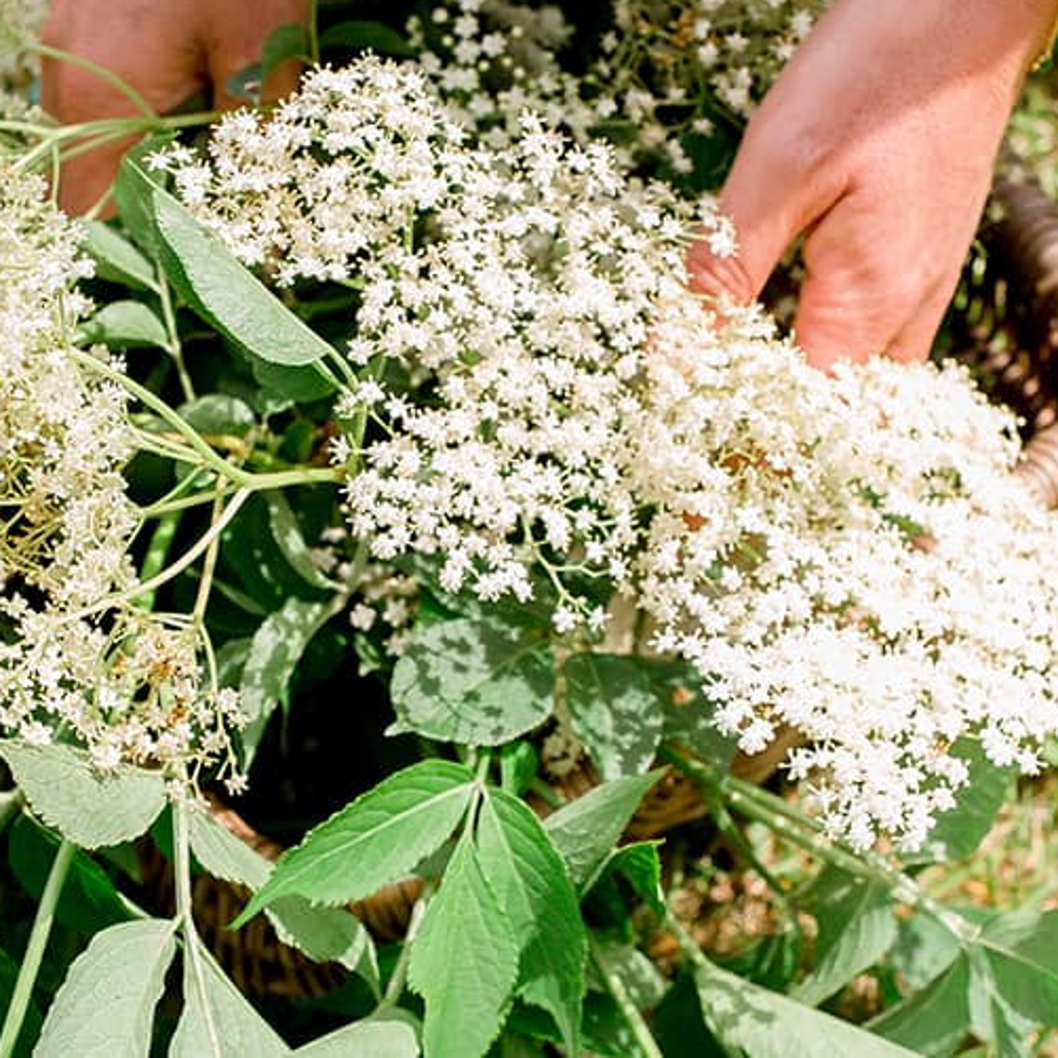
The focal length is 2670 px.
<question>For this image, determine the depth of the green leaf seen at (371, 837). Reply in plain English.</question>
<answer>70.4 cm.</answer>
